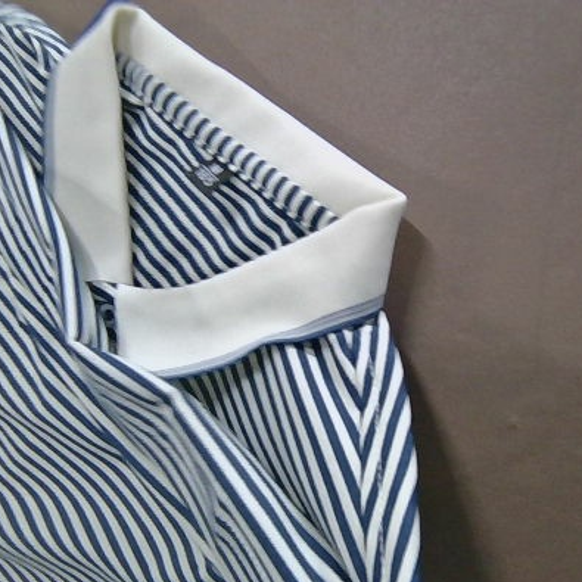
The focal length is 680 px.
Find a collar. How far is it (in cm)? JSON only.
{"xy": [320, 283], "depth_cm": 21.4}
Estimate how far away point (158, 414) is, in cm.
22.3
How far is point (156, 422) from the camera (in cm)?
22.5
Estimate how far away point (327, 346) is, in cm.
21.4
